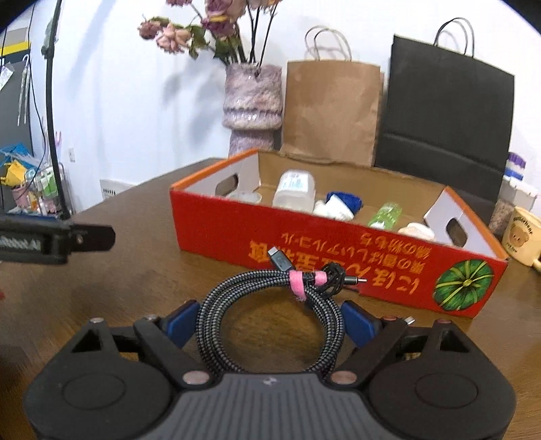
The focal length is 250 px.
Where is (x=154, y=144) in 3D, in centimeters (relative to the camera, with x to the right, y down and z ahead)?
(-41.7, -35.5, 76.9)

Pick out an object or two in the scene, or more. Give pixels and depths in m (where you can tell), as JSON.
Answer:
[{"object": "loose connector", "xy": [409, 320]}, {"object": "coiled braided cable", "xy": [270, 298]}, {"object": "red cardboard box", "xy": [324, 254], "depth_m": 0.203}]

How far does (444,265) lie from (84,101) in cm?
146.4

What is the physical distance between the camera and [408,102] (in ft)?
1.103

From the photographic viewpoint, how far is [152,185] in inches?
17.50

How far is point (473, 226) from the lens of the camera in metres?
0.220

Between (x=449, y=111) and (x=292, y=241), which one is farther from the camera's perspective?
(x=449, y=111)

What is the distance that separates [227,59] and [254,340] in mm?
540

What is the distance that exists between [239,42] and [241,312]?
50.1 cm

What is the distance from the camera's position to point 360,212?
14.71 inches

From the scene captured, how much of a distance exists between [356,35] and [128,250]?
59.3 cm

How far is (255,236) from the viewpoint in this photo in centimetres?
21.7

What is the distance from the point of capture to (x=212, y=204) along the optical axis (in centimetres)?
21.4

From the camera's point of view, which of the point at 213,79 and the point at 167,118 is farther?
the point at 167,118

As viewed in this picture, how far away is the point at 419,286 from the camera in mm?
187

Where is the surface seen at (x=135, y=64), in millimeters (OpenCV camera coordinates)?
(-497, -654, 635)

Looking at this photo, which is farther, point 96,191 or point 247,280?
point 96,191

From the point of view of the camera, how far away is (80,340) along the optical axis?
0.062 m
